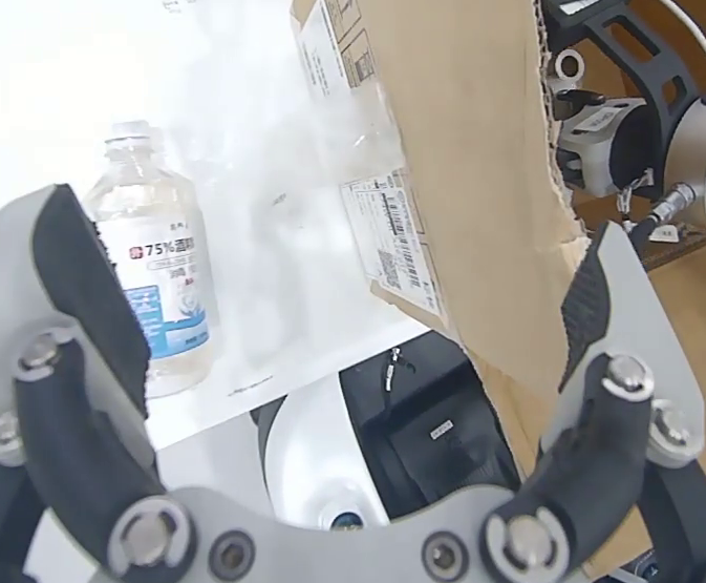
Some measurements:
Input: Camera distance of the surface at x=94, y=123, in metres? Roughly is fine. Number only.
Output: 0.34
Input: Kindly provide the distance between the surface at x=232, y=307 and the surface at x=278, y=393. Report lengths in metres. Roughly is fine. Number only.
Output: 0.08
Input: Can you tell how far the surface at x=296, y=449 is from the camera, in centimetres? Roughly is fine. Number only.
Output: 74
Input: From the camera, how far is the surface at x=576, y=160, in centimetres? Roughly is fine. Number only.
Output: 31
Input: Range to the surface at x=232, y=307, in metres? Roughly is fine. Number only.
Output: 0.39
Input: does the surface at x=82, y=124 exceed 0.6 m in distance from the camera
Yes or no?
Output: no
